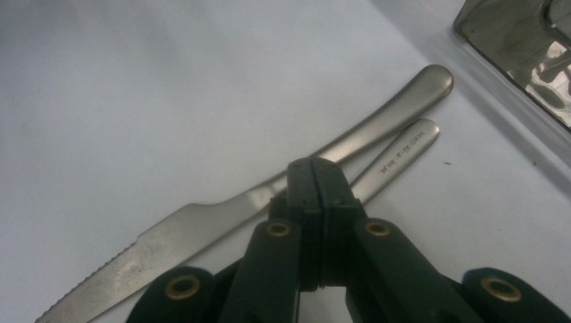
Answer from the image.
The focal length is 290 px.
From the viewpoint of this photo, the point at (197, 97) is 15.0 centimeters away.
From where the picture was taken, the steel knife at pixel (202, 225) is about 12.3 centimeters away.
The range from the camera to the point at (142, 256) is 12.0 centimeters.
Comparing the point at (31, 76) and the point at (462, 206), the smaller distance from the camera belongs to the point at (462, 206).
